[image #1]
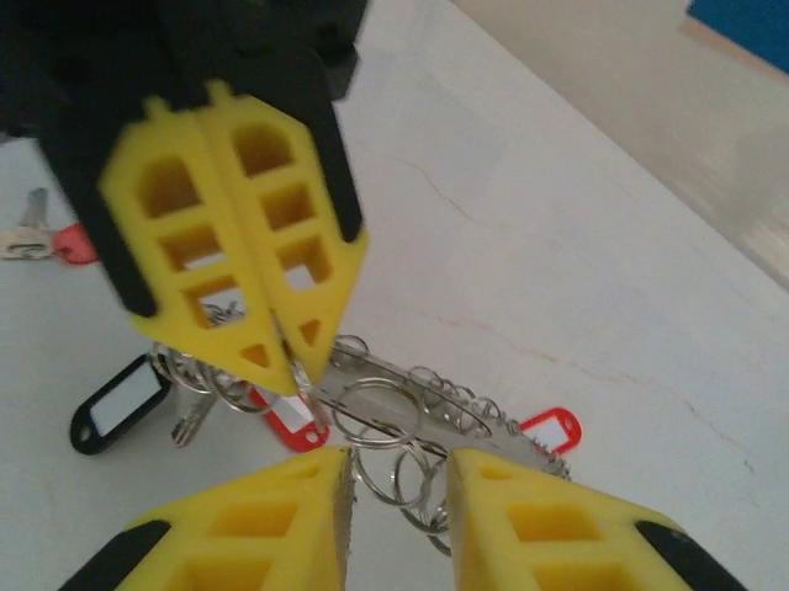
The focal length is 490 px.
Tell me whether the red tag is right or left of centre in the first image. left
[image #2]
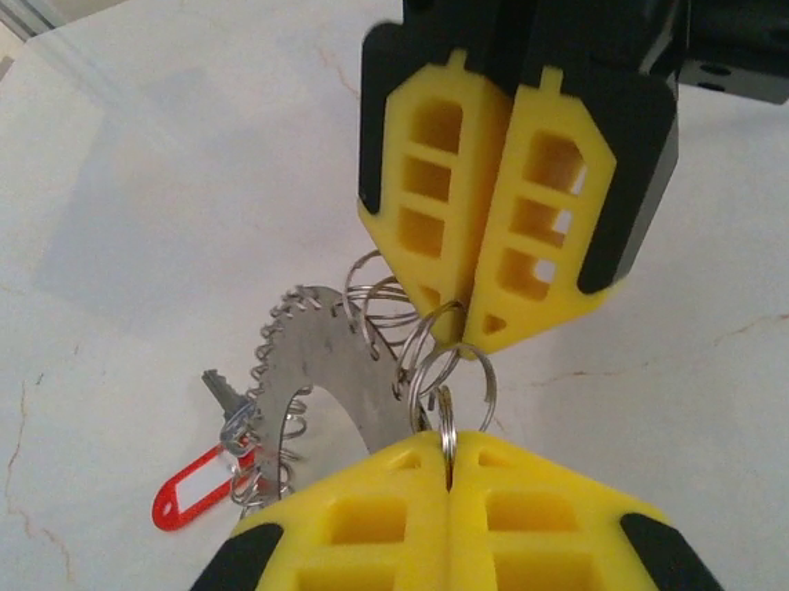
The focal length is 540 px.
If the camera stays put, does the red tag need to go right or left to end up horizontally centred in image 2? right
